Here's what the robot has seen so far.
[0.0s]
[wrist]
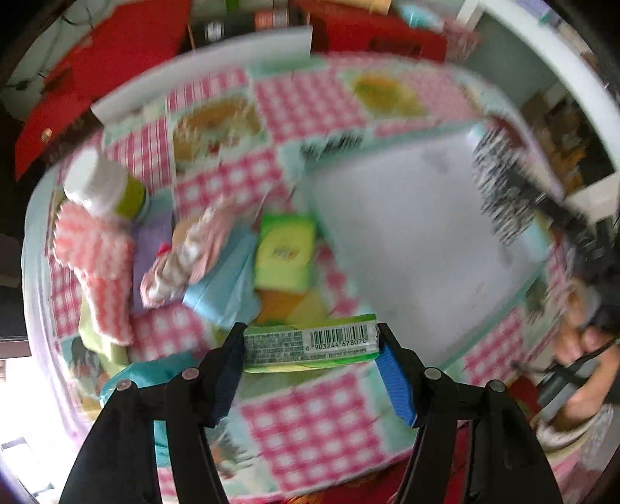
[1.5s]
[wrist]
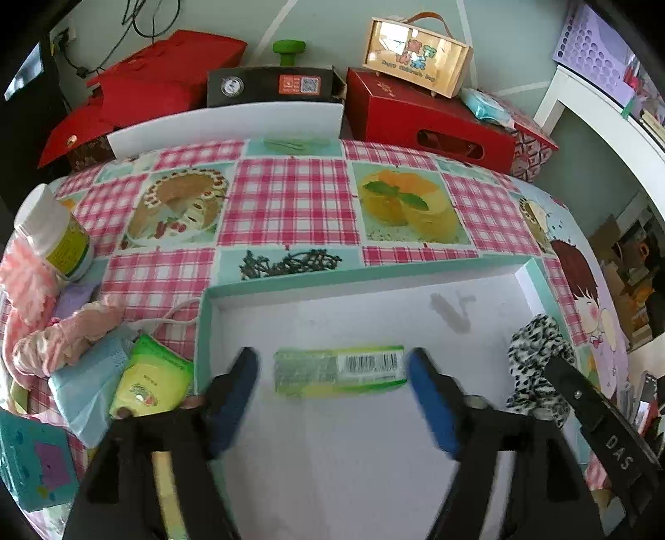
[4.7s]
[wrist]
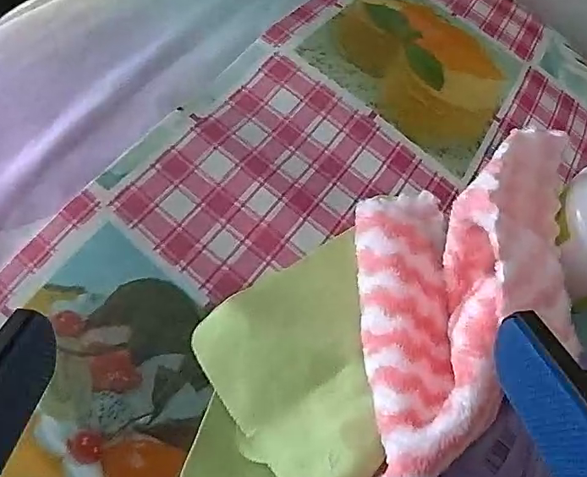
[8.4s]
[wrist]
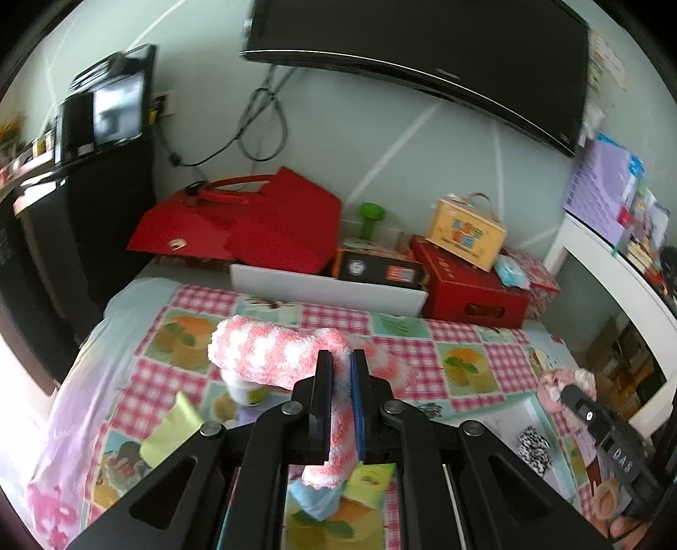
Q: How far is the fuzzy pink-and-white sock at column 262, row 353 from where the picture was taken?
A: 13.8 cm
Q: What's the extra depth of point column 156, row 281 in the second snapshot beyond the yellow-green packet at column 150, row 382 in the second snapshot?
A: 6.2 cm
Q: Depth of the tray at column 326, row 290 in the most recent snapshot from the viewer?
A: 51.8 cm
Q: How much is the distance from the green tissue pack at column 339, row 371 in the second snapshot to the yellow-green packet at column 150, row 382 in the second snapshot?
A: 11.5 cm
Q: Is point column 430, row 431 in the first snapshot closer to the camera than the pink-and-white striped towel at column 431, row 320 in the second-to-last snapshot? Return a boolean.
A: True
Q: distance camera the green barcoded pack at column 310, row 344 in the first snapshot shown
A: 10.2 cm
